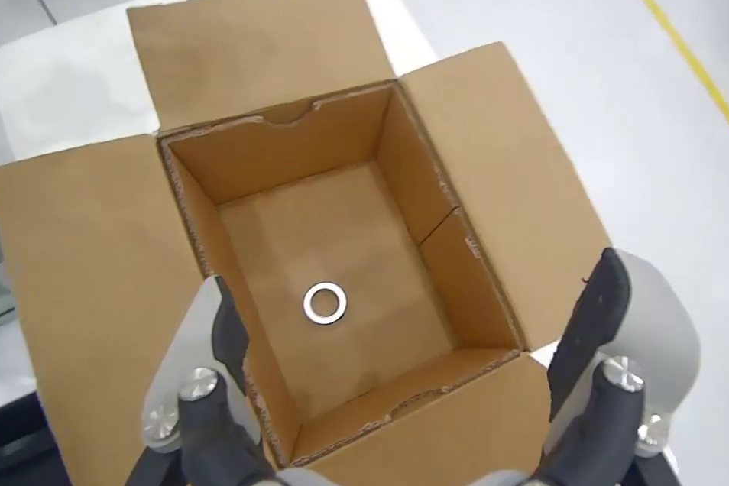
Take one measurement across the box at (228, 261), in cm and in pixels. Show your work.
Actual span ≈ 47.5 cm
Edge pixels: (16, 298), (588, 200)
Apparent span = sqrt((588 - 16)^2 + (298 - 200)^2) = 580 px
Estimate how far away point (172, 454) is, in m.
0.079
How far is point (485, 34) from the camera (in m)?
1.411
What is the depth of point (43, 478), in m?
0.560
